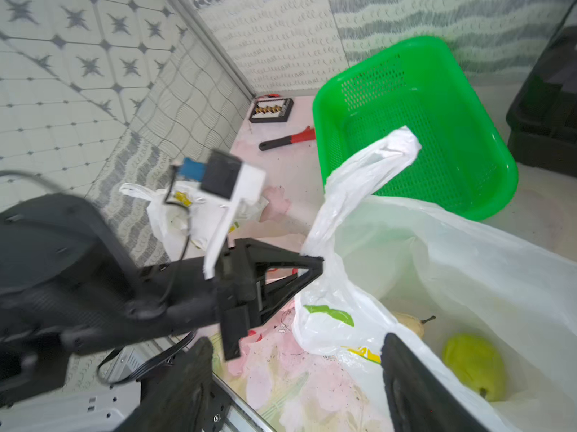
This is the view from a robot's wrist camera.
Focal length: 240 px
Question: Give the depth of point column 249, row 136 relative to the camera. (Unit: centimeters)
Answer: 76.3 centimeters

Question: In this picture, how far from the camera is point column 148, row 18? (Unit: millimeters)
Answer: 591 millimeters

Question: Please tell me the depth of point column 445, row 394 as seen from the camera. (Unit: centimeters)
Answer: 6.5 centimeters

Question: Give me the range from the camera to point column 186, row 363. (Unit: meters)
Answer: 0.079 meters

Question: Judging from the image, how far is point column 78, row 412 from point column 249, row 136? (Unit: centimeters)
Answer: 66.5 centimeters

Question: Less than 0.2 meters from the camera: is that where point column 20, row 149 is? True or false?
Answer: false

